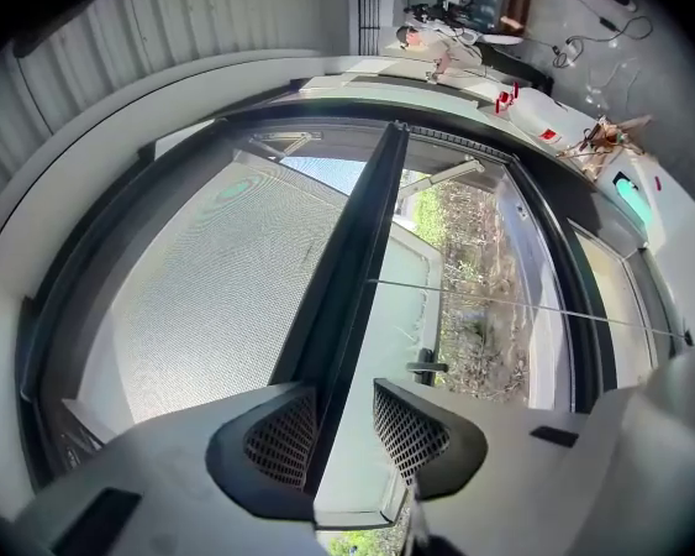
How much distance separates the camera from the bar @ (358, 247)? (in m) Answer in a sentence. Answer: From the lens, the bar @ (358, 247) is about 0.130 m away.
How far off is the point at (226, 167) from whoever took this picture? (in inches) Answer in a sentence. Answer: The z-distance from the camera to the point at (226, 167) is 18.6 in.
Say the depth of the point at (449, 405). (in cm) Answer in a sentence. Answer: From the viewpoint of this photo, the point at (449, 405) is 6.2 cm away.
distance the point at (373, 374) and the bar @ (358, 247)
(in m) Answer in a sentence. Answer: As the crow flies, the point at (373, 374) to the bar @ (358, 247) is 0.361 m.
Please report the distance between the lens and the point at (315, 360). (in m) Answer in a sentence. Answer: From where the picture was taken, the point at (315, 360) is about 0.101 m away.
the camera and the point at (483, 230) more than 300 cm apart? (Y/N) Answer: N
